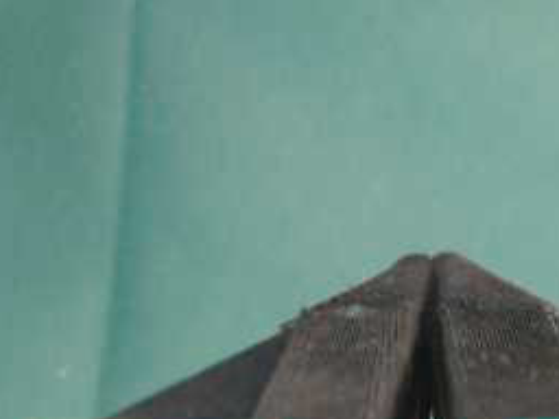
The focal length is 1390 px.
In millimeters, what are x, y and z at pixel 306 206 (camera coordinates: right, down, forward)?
(6, -1, 310)

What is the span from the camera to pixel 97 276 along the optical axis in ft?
1.049

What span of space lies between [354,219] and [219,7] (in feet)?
0.180

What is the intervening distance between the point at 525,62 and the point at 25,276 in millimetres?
123

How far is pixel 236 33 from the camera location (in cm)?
30.6

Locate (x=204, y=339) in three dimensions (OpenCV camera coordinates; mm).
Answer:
(-17, 30, 318)

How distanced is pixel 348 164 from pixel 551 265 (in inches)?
1.97

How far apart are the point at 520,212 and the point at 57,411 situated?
0.381 feet

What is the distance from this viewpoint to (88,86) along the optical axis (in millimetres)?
313

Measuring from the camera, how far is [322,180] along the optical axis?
30.8cm

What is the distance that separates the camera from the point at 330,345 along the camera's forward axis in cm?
11.4

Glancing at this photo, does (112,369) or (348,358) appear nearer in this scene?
(348,358)

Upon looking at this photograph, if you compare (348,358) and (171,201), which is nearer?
(348,358)

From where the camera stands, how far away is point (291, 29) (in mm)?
304

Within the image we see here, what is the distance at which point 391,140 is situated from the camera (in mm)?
304

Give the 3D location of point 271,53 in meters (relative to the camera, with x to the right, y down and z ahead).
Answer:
(-0.002, -0.034, 0.305)

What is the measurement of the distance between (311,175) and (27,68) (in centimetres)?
6.7

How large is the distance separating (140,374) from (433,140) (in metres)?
0.086

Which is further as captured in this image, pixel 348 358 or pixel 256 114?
pixel 256 114

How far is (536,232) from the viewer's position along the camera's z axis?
11.94 inches

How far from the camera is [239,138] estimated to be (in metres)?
0.309
